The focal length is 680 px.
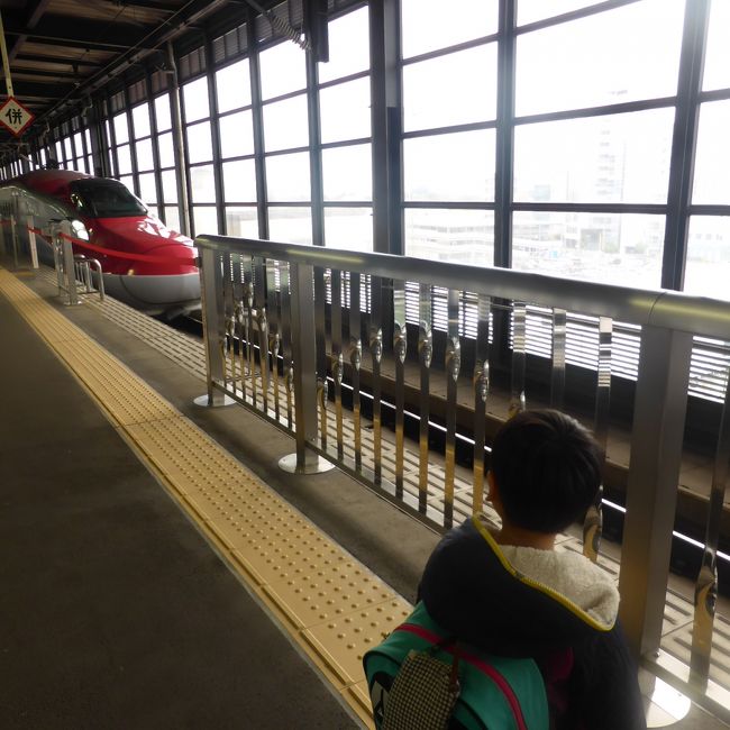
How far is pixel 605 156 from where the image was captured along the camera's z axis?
17.8ft

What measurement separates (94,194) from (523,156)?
707 centimetres

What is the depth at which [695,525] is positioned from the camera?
13.1ft

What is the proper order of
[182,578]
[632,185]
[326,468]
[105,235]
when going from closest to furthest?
[182,578]
[326,468]
[632,185]
[105,235]

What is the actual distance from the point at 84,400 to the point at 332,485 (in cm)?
177

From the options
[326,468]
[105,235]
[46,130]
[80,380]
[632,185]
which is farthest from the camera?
[46,130]

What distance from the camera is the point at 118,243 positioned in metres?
9.81

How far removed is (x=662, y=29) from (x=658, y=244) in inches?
59.3

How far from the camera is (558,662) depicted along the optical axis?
846mm

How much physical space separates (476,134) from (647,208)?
84.4 inches

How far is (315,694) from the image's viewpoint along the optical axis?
57.2 inches

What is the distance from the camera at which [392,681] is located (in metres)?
0.90

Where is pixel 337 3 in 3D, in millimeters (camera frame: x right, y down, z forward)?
(-338, -4432, 8312)

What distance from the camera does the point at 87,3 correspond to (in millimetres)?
10500

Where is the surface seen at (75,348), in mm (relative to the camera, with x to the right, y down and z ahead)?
(-2069, -116, 4844)

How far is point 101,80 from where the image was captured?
16.6 metres

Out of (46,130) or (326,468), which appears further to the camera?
(46,130)

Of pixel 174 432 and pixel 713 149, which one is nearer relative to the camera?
pixel 174 432

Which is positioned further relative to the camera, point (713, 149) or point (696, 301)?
point (713, 149)

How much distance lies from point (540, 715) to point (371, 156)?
7721 millimetres

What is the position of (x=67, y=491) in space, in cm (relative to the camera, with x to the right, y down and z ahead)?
(-109, 46, 248)

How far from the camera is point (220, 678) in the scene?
4.92ft

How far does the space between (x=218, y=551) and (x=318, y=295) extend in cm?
95
